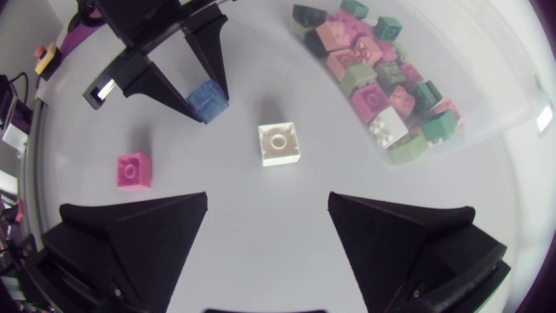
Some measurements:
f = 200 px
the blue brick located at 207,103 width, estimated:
3.1 centimeters
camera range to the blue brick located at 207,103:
17.1 centimeters
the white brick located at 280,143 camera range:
16.7 centimeters
